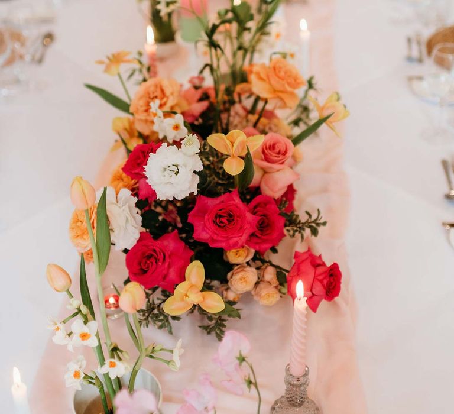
- gripper aperture needed for the clear bud vase at pixel (295, 396)?
- About 0.066 m, judging by the image.
- Actual length of the green leaf at pixel (103, 233), please.
- 0.105 m end to end.
- How wide is the red rose at pixel (222, 221), for grasping purposes?
- 0.093 m or so.
- What's the actual width across the green leaf at pixel (103, 233)?
- 0.017 m, roughly.
